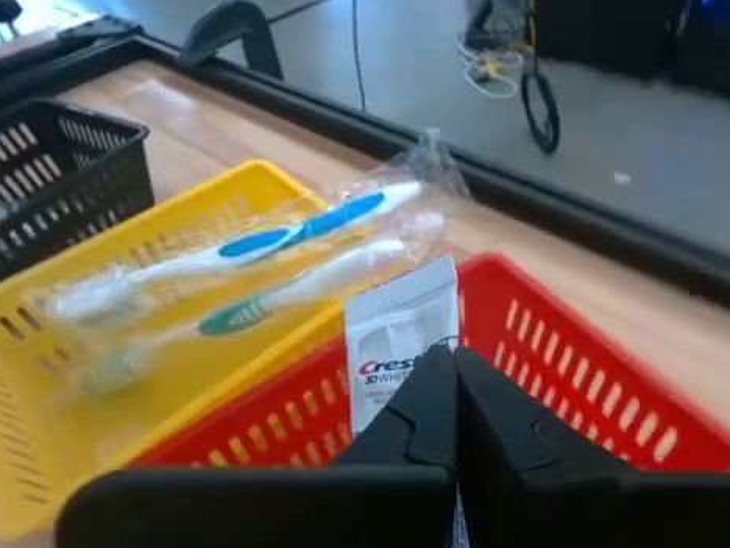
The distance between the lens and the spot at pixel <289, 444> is 7 inches.
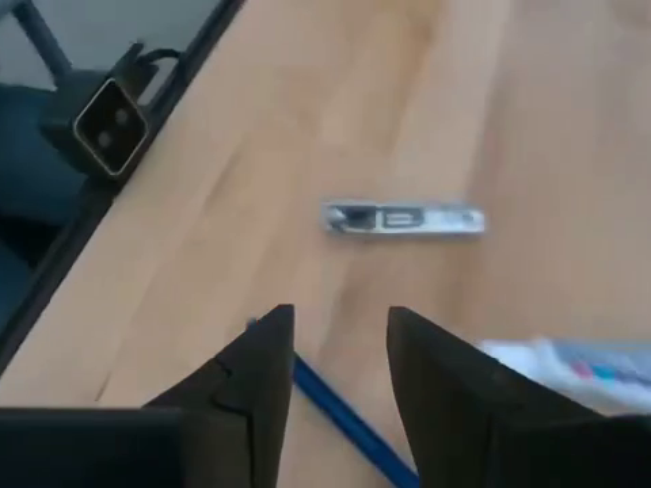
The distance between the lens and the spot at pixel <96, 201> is 10 inches.
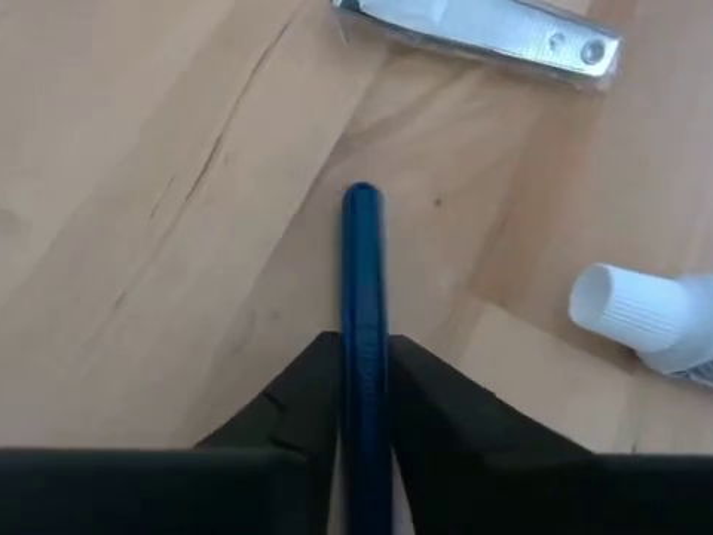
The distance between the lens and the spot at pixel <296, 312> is 4 inches.
